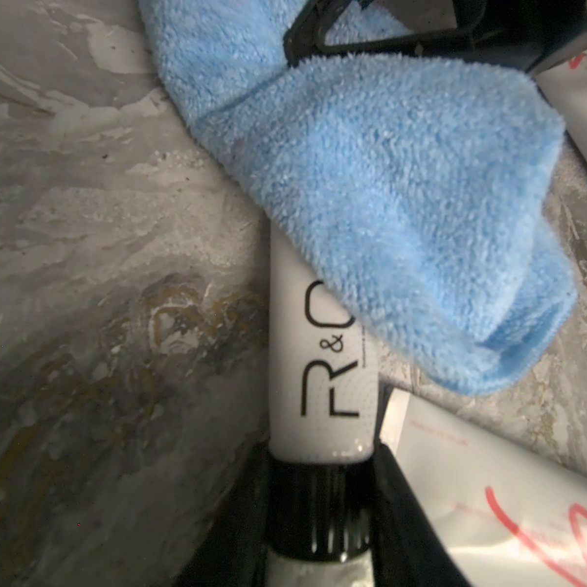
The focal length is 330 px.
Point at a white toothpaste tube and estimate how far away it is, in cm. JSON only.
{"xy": [321, 366], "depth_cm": 8.7}
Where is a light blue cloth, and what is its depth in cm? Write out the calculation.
Position in the image: (400, 203)
Edge pixels: (283, 230), (469, 63)
Size in pixels = sqrt((469 - 283)^2 + (230 - 63)^2) = 250 px
Real size: about 6.8 cm
Distance = focal length * real size / size in pixels = 330 * 6.8 / 250 = 9.0 cm
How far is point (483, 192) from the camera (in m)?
0.087
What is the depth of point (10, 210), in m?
0.106
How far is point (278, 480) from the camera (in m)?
0.084
